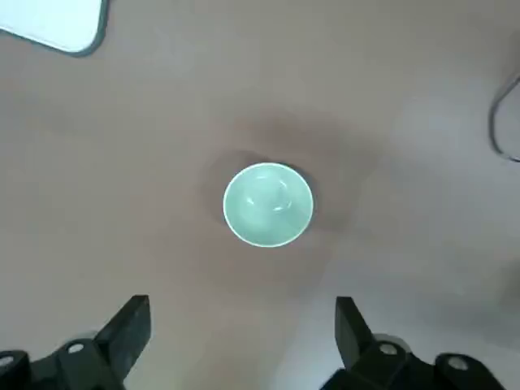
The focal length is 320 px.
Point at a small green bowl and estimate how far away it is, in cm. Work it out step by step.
Location: (268, 205)
Edges: (223, 205), (313, 205)
Apparent size = 313 - 223 = 90 px
Real size ≈ 12.4 cm
Depth = focal length * real size / apparent size = 320 * 12.4 / 90 = 44.1 cm
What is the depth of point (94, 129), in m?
0.442
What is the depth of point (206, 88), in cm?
42.6
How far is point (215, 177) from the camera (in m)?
0.466
